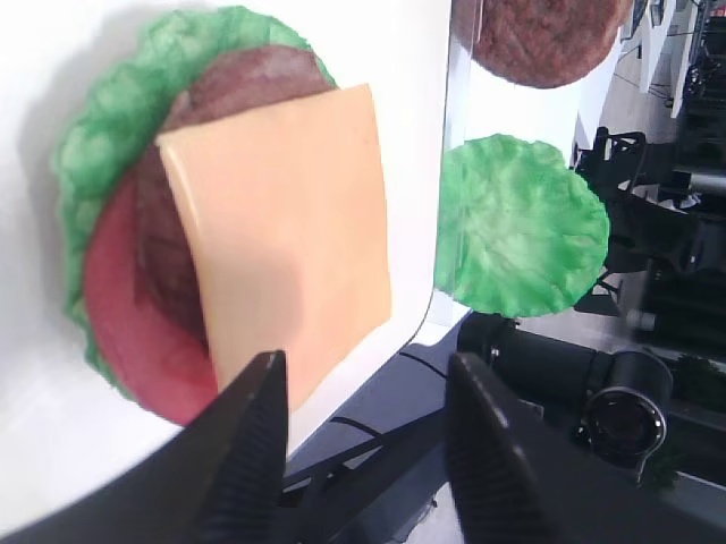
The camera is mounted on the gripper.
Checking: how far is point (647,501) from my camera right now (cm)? 6.8 cm
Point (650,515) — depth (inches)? 2.5 in
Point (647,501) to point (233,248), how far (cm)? 9.8 cm
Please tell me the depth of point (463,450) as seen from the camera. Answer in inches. 4.1 in
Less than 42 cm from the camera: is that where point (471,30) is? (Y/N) Y
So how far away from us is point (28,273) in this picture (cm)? 14.6 cm
